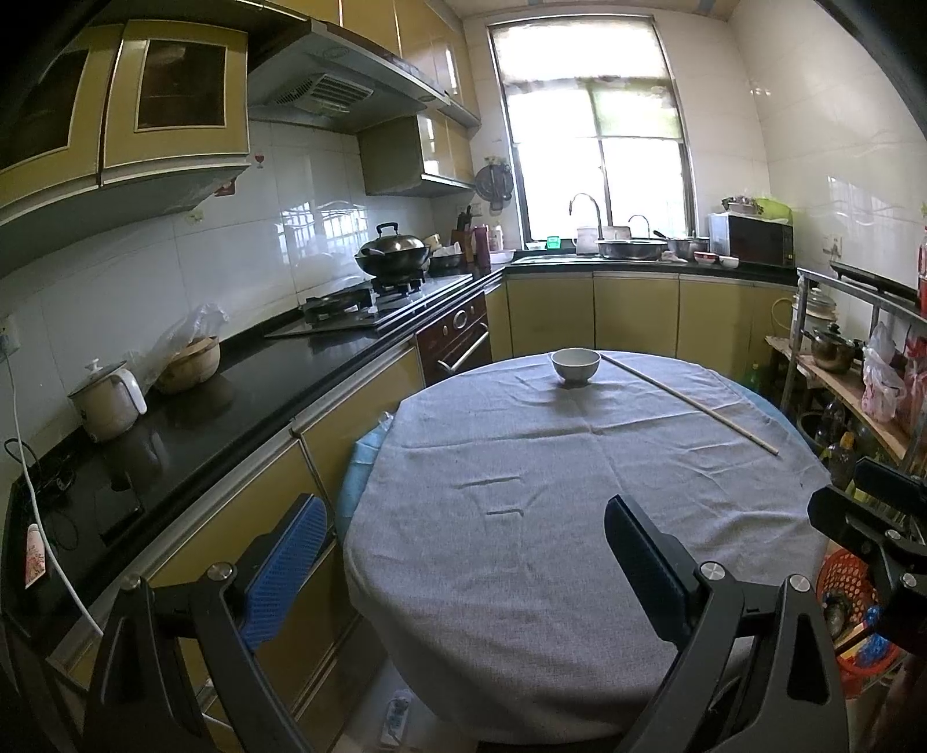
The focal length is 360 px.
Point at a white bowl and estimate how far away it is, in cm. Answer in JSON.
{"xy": [575, 365], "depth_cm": 74.3}
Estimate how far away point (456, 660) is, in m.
0.286
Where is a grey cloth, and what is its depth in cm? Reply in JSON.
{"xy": [522, 493], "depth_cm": 49.7}
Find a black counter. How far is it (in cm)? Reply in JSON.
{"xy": [174, 417], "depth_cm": 51.2}
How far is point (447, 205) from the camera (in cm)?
203.6
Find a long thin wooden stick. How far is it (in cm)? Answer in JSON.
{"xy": [690, 401], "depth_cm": 63.3}
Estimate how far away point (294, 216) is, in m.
1.083
